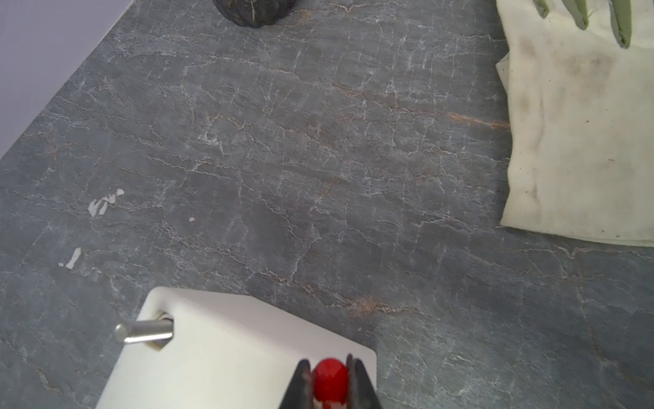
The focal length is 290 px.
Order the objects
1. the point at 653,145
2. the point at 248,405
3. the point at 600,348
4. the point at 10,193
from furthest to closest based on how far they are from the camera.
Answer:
the point at 10,193
the point at 653,145
the point at 600,348
the point at 248,405

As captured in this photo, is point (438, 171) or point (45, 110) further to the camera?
point (45, 110)

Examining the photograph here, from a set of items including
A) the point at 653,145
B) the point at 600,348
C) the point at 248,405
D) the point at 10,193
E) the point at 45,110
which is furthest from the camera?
the point at 45,110

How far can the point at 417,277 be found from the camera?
0.219 meters

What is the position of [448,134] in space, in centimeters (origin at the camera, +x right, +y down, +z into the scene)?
(10.4, -5.6, 25.1)

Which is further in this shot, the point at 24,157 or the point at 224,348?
the point at 24,157

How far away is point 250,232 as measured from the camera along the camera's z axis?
0.251 m

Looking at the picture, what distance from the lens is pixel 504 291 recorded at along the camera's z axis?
20.7 centimetres

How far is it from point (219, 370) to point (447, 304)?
6.34 inches

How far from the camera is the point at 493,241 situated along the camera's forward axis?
0.716 ft

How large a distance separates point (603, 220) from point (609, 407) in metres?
0.111

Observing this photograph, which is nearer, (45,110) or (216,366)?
(216,366)

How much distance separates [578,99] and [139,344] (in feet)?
1.040

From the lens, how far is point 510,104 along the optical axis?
22.5 centimetres

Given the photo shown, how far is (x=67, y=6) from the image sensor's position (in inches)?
13.52

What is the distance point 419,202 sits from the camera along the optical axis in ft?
0.774

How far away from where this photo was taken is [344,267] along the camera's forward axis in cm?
22.9

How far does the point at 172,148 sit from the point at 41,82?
0.206 meters

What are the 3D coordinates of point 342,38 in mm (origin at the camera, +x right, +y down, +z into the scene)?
(16, -156, 300)

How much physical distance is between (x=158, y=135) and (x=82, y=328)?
177mm

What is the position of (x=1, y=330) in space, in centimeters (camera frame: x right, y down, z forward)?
(-29.3, 10.6, 25.9)

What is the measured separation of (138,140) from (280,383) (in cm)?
28.7

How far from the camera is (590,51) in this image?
0.763 feet
